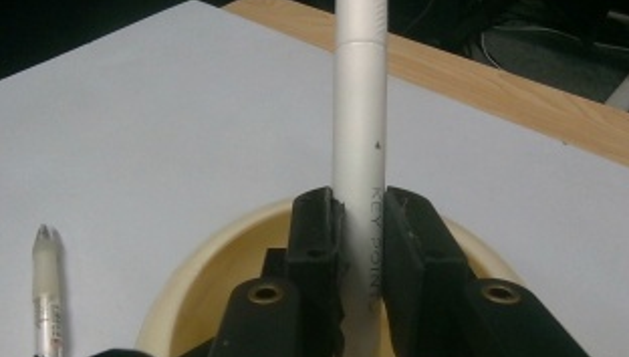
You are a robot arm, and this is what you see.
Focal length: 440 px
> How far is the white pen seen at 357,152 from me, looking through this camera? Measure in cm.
Somewhere near 8.5 cm.
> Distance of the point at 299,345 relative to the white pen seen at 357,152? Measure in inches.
About 1.5 in, straight-line.
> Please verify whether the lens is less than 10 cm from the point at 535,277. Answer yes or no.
No
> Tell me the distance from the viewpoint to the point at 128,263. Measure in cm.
Its depth is about 23.2 cm.
